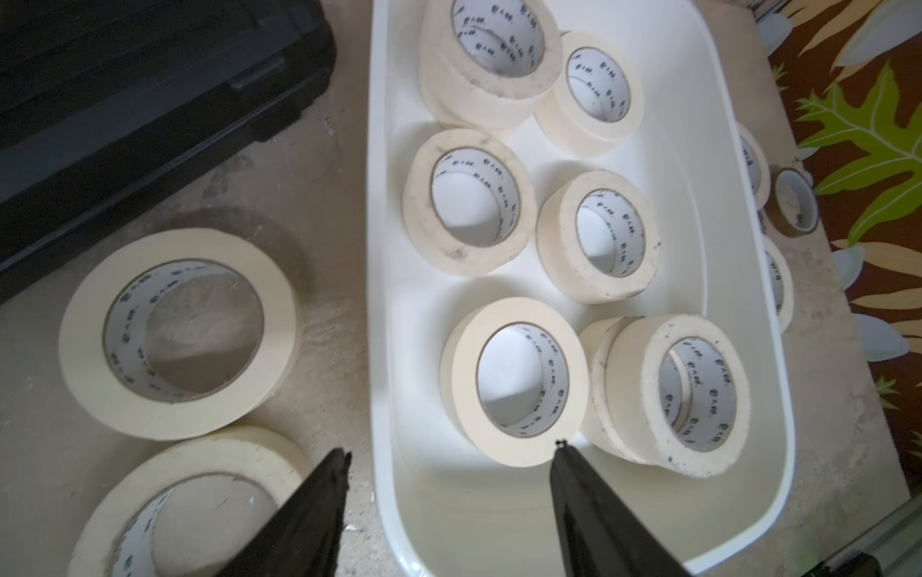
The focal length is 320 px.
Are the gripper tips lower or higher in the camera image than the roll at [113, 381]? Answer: Lower
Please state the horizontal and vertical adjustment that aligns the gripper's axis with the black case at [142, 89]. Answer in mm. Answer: Left: 171 mm / up: 97 mm
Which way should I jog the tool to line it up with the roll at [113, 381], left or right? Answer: Left
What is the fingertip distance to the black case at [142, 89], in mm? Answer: ~240 mm
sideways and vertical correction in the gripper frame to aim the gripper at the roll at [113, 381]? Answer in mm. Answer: Left: 190 mm / down: 38 mm
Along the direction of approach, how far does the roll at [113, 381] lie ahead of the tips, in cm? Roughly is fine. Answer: ~7 cm
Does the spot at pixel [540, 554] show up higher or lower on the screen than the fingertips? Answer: Lower
